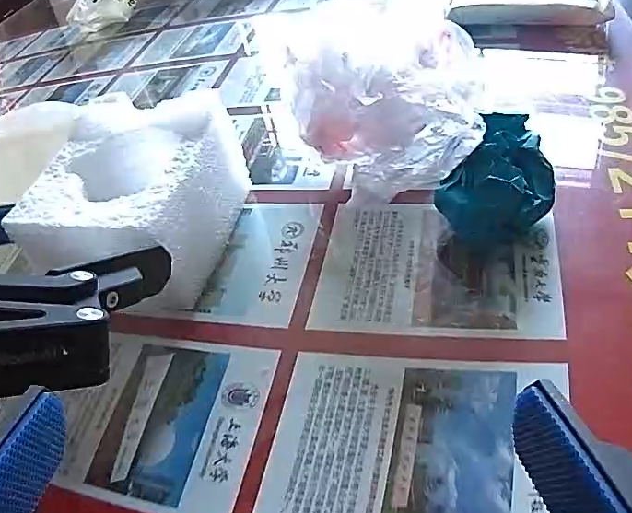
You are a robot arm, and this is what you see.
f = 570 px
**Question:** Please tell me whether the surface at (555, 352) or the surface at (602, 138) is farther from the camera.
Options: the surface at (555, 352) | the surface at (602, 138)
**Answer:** the surface at (602, 138)

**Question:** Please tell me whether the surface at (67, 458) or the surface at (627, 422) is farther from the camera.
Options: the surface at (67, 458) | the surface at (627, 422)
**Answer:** the surface at (67, 458)

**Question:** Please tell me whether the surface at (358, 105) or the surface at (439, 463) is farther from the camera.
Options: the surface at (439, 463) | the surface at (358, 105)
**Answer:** the surface at (358, 105)

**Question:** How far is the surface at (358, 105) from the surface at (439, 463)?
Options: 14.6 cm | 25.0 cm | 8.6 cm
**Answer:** 14.6 cm

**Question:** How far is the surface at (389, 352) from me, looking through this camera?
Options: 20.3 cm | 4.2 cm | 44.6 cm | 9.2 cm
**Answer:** 20.3 cm

